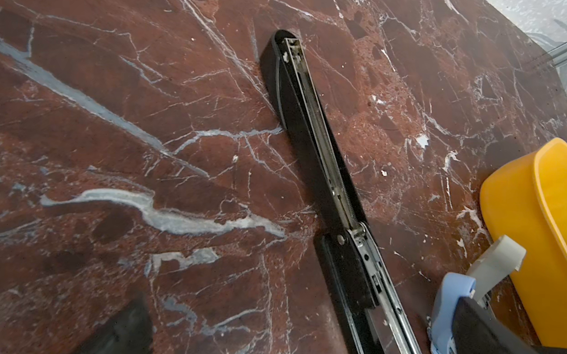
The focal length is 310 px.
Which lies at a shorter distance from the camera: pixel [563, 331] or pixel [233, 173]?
pixel [233, 173]

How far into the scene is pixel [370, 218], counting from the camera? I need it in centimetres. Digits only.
25

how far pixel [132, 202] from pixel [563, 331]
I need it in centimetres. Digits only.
38

